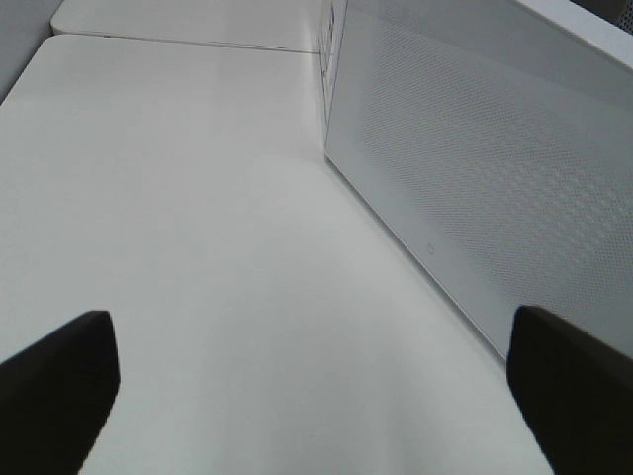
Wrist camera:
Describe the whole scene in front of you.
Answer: You are facing a mostly empty, smooth white surface, with a large pale grey panel covered in a fine dotted texture standing on the right. Two dark shapes, most likely the fingers of your gripper, reach in from the lower left and lower right. There is nothing between them to pick up.
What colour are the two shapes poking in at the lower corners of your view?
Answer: Black
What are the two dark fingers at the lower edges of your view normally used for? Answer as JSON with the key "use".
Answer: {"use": "gripping and holding objects"}
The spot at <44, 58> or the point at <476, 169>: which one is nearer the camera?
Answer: The point at <476, 169>.
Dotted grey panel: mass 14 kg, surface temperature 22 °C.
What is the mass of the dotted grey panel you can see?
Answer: 14 kg
